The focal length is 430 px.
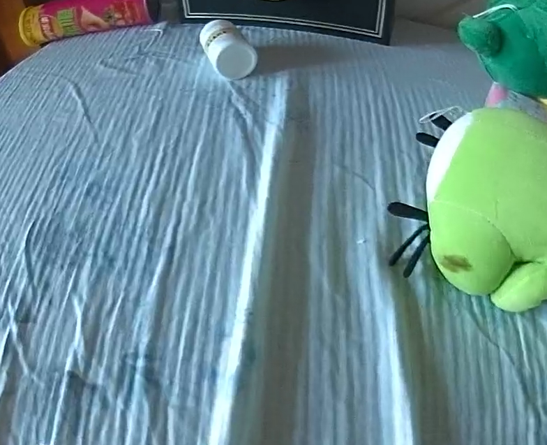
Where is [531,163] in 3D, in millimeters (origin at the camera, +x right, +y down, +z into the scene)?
(152, -43, 223)

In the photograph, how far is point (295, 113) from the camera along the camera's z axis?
403mm

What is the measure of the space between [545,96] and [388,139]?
0.602 feet

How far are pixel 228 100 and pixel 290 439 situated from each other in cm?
32.3

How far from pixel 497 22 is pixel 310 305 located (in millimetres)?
323

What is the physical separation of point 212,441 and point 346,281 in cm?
13.6

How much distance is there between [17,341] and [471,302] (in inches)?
12.61

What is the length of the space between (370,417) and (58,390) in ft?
0.639

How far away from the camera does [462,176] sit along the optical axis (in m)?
0.244

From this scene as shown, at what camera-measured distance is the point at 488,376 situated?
238 millimetres

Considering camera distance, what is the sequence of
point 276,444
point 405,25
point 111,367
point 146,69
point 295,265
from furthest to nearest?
point 405,25
point 146,69
point 295,265
point 111,367
point 276,444

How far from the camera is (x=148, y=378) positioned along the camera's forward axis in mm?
240

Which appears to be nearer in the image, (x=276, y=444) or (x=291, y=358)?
(x=276, y=444)

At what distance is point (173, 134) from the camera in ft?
1.273

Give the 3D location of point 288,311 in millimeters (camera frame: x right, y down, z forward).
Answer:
(10, 56, 269)

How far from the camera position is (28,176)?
0.365 m

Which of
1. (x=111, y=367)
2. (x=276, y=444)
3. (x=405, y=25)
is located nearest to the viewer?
(x=276, y=444)

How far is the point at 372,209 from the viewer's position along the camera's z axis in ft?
1.063

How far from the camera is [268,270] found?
28.9 cm

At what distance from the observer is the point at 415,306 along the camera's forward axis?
0.888 ft

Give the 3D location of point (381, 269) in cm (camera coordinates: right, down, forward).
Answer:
(7.5, 3.0, 28.9)

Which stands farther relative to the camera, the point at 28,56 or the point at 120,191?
the point at 28,56

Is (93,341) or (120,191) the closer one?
(93,341)
